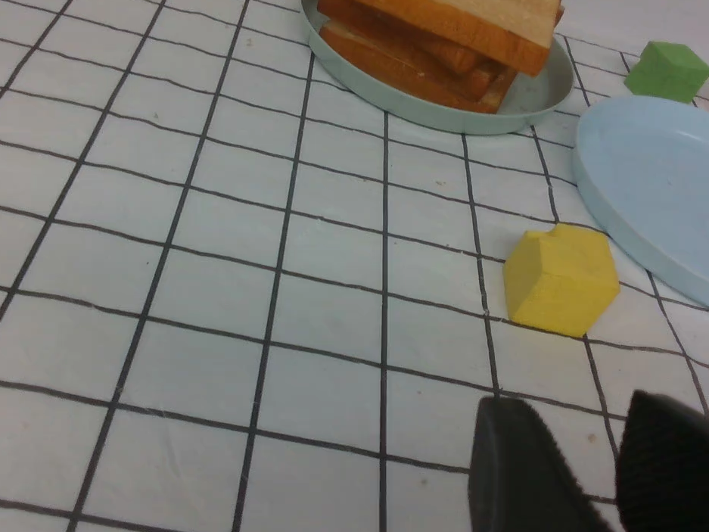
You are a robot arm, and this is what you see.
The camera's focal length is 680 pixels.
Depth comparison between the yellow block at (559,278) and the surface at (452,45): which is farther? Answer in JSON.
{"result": "surface at (452,45)"}
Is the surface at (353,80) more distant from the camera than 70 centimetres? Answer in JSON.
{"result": false}
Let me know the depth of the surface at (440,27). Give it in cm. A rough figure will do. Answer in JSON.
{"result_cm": 40}
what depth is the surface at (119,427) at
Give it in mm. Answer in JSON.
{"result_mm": 225}
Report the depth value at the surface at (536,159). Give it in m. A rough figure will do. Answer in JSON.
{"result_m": 0.44}
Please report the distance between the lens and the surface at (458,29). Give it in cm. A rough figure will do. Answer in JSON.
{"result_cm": 40}
